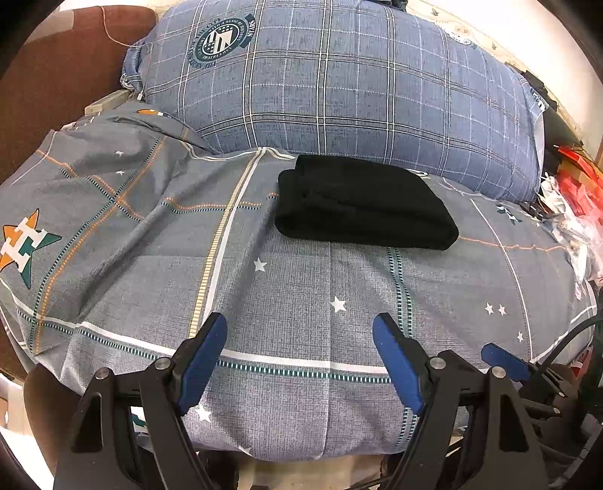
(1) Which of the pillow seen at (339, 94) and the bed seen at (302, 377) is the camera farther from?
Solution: pillow
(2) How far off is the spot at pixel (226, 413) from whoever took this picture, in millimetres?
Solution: 147
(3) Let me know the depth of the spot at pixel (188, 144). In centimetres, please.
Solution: 39.1
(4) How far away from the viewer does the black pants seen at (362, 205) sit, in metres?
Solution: 0.234
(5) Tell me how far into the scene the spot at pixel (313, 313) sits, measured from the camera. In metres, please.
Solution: 0.209
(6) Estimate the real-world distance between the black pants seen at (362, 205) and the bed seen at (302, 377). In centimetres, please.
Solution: 17.6
